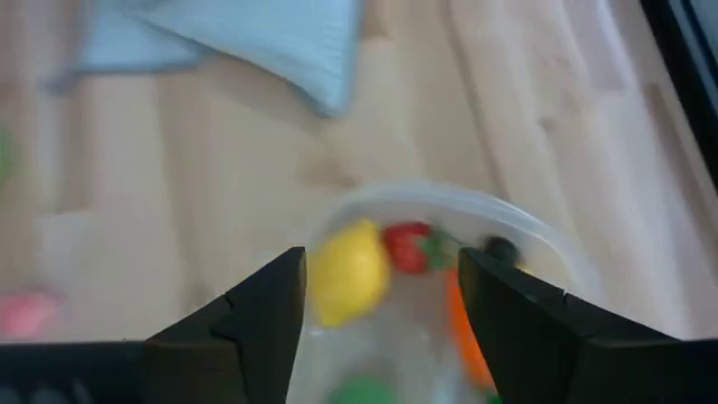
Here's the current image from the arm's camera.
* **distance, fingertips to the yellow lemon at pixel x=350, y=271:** 9 centimeters
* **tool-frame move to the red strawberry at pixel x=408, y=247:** 2 centimeters to the right, 4 centimeters down and 9 centimeters forward
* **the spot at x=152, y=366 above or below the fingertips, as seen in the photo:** below
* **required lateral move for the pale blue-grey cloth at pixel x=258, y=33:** left
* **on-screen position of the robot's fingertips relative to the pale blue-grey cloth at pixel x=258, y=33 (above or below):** below
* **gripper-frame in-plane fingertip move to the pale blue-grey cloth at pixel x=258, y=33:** 8 centimeters to the left and 8 centimeters up
